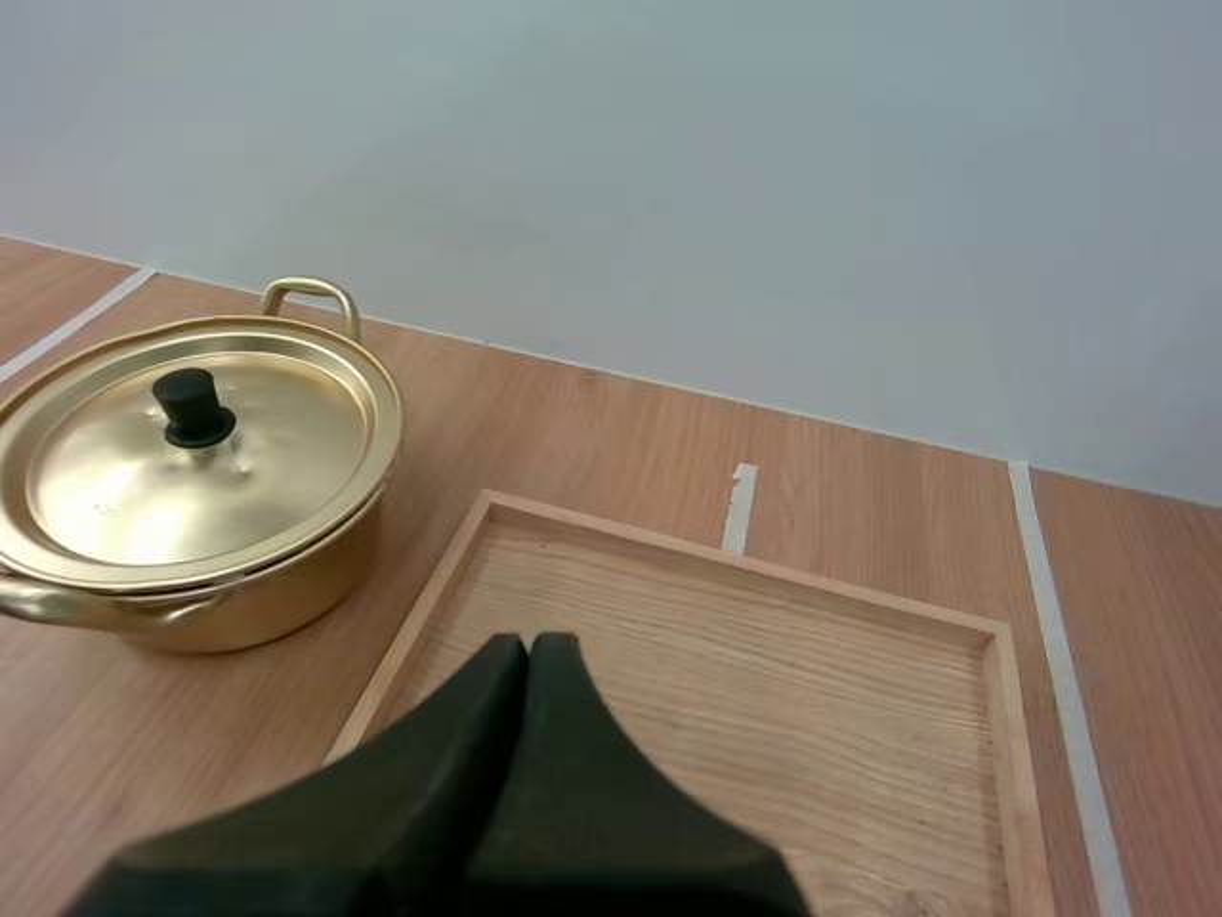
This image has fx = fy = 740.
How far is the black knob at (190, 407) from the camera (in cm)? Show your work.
Actual size: about 3.4 cm
Edge pixels: (172, 371), (209, 446)
Apparent size = sqrt((209 - 172)^2 + (446 - 371)^2) = 84 px
Distance = focal length * actual size / apparent size = 740 * 3.4 / 84 = 30.0 cm
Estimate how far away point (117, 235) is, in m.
0.527
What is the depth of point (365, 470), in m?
0.310
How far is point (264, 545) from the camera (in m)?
0.278
